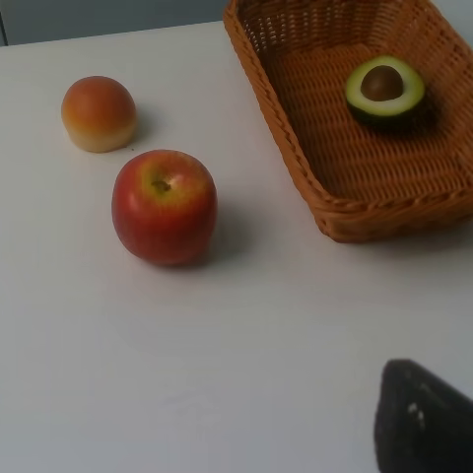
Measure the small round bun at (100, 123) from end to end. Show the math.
True span ≈ 6.7 cm
Edges: (91, 76), (106, 150)
Apparent span = sqrt((106 - 91)^2 + (150 - 76)^2) = 76 px
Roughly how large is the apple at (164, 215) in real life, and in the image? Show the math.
True span ≈ 8.7 cm
Edges: (164, 150), (164, 265)
Apparent span = 265 - 150 = 115 px
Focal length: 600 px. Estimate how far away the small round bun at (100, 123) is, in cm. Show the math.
Depth = focal length * true span / apparent span = 600 * 6.7 / 76 = 52.9 cm
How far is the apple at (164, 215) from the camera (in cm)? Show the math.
Depth = focal length * true span / apparent span = 600 * 8.7 / 115 = 45.4 cm
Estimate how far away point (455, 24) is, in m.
0.665
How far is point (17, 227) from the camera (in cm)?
49.9
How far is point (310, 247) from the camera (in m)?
0.485
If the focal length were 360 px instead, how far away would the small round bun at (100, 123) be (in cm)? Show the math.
Depth = focal length * true span / apparent span = 360 * 6.7 / 76 = 31.7 cm
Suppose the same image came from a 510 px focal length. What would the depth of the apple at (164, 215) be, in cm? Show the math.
Depth = focal length * true span / apparent span = 510 * 8.7 / 115 = 38.6 cm
